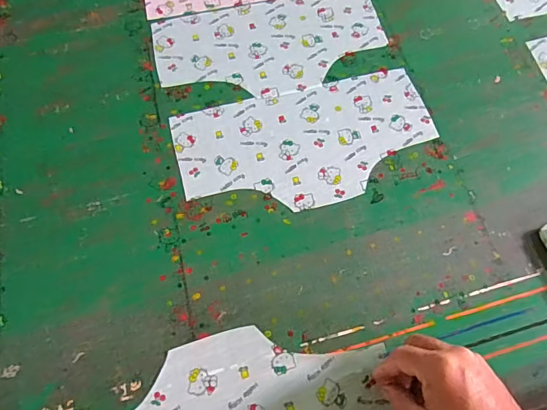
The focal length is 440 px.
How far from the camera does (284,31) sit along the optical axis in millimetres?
635

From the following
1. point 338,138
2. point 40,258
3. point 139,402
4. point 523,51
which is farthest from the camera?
point 523,51

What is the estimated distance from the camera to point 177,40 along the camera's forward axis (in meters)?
0.629

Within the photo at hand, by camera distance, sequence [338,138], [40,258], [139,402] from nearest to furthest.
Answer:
[139,402] → [40,258] → [338,138]

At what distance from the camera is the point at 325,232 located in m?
0.522

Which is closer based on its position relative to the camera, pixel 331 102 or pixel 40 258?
pixel 40 258

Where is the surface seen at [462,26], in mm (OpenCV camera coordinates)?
(285, -269, 643)

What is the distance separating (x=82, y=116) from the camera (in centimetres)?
57.9

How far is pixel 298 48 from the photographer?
62.3cm

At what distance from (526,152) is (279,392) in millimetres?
423

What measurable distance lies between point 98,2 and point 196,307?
1.580ft

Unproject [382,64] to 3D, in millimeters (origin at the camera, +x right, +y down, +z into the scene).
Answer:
(154, -199, 612)

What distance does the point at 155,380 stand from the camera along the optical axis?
1.512 feet

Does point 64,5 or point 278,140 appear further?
point 64,5

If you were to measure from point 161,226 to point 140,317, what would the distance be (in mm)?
103

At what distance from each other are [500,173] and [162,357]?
449mm

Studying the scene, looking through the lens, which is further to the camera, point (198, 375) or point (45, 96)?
point (45, 96)

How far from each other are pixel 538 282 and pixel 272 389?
313 mm

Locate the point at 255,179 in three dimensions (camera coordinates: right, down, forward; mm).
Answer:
(-21, -32, 542)

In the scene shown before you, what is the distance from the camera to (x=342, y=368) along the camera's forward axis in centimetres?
46.1

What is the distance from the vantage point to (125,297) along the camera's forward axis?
490 millimetres

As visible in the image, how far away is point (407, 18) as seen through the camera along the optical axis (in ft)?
2.138

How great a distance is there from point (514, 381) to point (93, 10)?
718mm
